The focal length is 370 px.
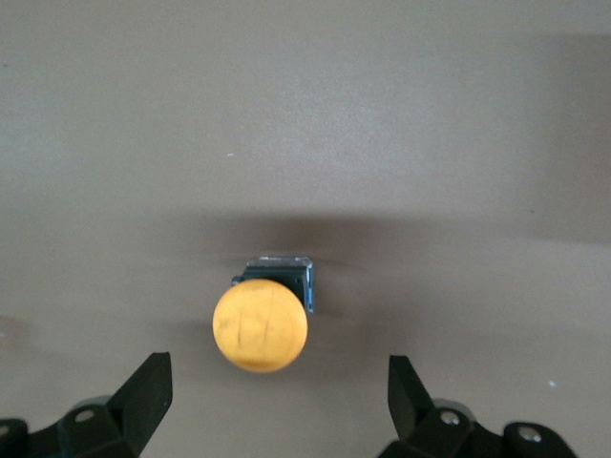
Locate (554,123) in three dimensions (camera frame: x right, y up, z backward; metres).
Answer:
(0.138, 0.060, -0.204)

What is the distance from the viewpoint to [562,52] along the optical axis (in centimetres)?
20.0

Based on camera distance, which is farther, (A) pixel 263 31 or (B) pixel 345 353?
(B) pixel 345 353

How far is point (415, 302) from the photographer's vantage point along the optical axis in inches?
8.73

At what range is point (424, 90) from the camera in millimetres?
207

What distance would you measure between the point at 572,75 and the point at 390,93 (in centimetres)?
9.9

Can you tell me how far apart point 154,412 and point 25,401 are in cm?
18.5

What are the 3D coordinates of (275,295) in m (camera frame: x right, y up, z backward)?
(-0.013, -0.026, -0.146)

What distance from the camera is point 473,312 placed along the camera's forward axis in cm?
22.0

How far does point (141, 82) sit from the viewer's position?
21.7 cm

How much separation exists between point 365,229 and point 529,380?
13.7 cm

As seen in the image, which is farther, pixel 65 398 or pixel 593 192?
pixel 65 398

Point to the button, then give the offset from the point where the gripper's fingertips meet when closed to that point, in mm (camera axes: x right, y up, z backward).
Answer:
(260, 325), offset (-8, 22, 17)

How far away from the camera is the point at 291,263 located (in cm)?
21.1

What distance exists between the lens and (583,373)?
0.723 ft

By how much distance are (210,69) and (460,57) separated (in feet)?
0.46

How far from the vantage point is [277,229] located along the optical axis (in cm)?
22.2
